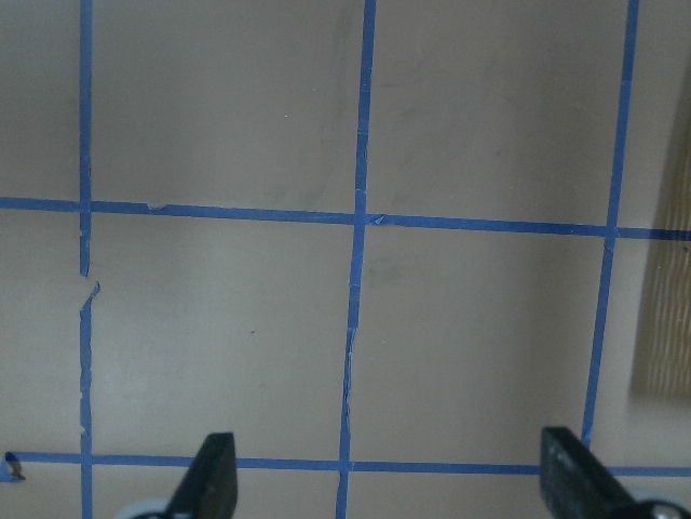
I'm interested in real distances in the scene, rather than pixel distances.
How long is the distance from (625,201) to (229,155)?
1.209 ft

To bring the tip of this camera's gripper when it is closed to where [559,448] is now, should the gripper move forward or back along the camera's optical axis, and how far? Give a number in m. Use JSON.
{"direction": "back", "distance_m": 0.027}

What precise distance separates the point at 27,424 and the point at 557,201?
0.537m

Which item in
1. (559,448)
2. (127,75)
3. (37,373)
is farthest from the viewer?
(37,373)

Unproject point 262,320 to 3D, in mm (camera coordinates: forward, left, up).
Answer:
(464, 83, -60)

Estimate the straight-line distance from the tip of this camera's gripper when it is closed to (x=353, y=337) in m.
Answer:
0.311

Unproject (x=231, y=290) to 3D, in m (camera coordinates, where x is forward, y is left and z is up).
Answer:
(0.459, 0.111, -0.031)

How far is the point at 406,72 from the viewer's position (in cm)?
44.3

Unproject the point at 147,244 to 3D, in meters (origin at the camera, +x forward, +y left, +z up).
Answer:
(0.450, 0.185, 0.010)

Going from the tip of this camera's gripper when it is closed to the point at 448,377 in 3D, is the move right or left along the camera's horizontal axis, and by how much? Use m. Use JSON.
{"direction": "right", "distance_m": 0.082}

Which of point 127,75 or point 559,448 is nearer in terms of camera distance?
point 559,448

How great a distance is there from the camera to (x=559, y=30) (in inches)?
17.50

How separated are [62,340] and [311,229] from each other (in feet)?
0.821

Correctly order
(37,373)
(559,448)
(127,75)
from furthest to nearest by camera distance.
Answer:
(37,373) → (127,75) → (559,448)

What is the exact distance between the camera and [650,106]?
457 millimetres

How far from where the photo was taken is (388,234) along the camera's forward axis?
0.460 metres

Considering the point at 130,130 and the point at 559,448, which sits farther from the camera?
the point at 130,130

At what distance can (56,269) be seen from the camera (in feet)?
1.472

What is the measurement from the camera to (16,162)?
436mm

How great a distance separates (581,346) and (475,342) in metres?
0.104

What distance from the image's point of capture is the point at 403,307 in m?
0.469

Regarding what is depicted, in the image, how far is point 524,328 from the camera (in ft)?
1.566

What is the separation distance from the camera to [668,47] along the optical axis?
45.1cm

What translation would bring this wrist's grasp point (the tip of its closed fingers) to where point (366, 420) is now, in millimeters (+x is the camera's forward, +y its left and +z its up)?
(321, -3, -98)

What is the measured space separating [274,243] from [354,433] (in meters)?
0.198

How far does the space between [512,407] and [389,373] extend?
0.126 m
